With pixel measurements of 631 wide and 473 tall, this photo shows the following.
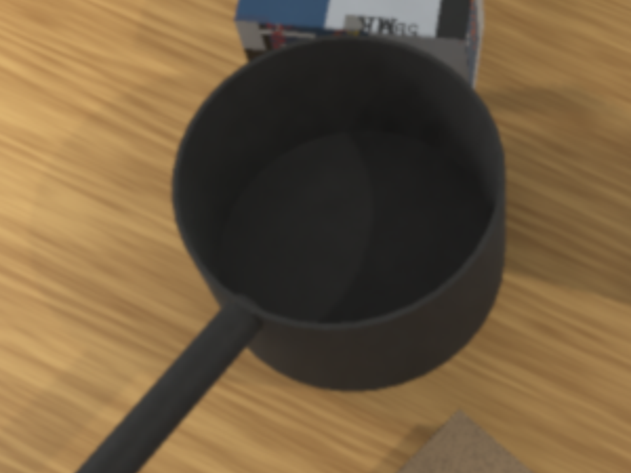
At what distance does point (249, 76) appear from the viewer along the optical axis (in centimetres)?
79.6

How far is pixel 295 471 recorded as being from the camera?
0.787 metres

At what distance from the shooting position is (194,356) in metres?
0.714

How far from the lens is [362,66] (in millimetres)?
810

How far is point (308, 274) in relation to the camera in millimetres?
833

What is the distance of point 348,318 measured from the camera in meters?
0.818

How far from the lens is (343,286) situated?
827mm

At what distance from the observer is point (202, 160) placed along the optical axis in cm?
80.1

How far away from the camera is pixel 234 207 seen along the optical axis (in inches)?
33.80

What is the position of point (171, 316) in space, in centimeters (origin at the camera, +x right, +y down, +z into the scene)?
(-8.0, 4.5, 83.8)
